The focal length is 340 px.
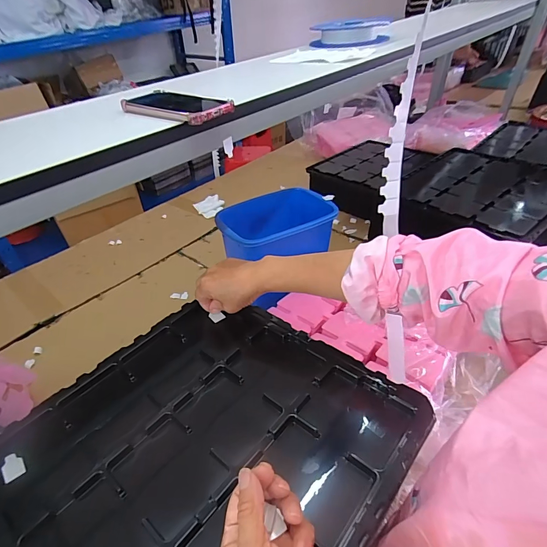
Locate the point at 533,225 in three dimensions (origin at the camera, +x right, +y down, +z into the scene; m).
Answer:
(0.521, -0.090, 0.750)

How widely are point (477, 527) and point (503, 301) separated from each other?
0.520 ft

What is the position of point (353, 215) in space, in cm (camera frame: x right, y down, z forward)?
(25.9, -18.3, 119.4)

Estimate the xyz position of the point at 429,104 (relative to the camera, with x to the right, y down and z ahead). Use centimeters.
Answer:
(90.7, -98.2, 223.5)

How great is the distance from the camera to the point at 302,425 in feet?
1.12

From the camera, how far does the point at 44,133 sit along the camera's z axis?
0.59 metres

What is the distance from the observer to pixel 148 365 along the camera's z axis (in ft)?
1.33

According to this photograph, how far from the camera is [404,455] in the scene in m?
0.31

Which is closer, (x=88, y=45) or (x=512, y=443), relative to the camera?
(x=512, y=443)

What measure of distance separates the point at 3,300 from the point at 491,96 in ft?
9.08

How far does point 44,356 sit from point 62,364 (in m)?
0.06

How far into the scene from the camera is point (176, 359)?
1.380 feet

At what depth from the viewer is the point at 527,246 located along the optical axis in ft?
0.95

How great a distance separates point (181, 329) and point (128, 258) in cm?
74.2

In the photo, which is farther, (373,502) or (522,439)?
(373,502)

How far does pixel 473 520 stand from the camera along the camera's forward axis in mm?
196

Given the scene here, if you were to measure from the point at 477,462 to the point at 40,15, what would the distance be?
246.1 centimetres

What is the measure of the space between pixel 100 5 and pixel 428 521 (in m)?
2.83

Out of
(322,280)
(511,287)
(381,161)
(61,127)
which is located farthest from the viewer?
(381,161)

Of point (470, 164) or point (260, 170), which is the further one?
point (260, 170)

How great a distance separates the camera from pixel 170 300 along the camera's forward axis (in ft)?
2.95

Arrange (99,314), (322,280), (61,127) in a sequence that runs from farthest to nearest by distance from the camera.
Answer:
(99,314)
(61,127)
(322,280)

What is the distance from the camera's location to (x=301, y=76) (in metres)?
0.76
